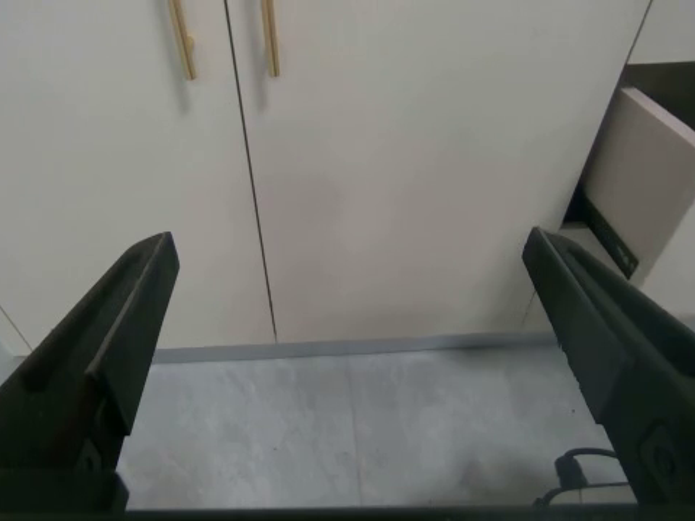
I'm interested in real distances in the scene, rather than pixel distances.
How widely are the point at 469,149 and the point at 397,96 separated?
116 mm

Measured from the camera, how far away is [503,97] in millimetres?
528

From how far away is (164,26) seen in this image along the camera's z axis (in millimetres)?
429

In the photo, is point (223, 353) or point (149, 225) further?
point (223, 353)

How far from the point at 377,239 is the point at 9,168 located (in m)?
0.44

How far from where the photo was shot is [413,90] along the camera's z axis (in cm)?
50.8

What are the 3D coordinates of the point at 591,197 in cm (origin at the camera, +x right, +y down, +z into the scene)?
(30.9, -8.0, 62.8)

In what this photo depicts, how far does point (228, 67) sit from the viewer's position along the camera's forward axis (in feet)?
1.53

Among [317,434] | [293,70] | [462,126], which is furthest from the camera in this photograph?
[317,434]

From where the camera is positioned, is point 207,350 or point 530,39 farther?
point 207,350

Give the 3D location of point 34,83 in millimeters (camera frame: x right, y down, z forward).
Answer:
(-306, -173, 444)

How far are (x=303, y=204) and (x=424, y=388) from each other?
426 mm

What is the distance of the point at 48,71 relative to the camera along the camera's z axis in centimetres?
43.9

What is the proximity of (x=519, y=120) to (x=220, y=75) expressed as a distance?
0.33 metres

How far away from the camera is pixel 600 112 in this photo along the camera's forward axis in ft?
1.82

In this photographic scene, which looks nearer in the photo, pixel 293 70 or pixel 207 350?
pixel 293 70

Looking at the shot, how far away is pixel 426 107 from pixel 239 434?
56.6 centimetres

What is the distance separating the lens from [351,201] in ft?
1.97

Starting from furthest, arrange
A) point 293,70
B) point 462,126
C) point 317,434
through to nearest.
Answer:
1. point 317,434
2. point 462,126
3. point 293,70

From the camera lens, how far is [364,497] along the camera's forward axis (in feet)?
2.29

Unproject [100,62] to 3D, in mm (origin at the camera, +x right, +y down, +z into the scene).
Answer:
(-237, -190, 442)

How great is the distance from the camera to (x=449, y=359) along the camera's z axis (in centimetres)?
87.7

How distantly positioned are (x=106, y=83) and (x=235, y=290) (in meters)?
0.32
